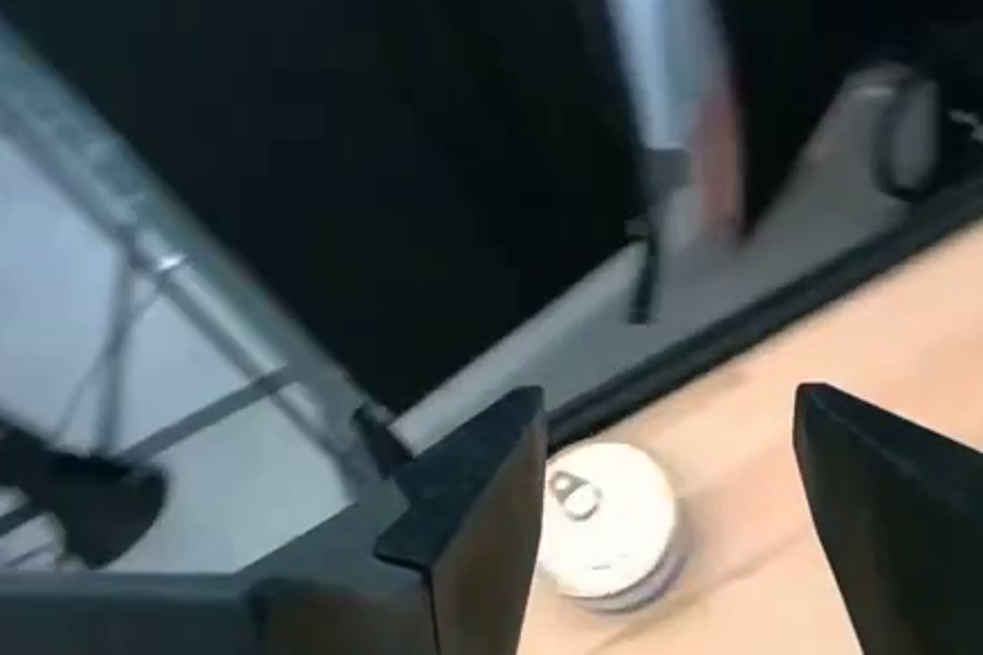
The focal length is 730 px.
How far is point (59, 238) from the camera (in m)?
2.63
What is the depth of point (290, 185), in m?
1.17
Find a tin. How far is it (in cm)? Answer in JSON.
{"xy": [604, 523], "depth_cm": 39.2}
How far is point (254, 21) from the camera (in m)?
1.00
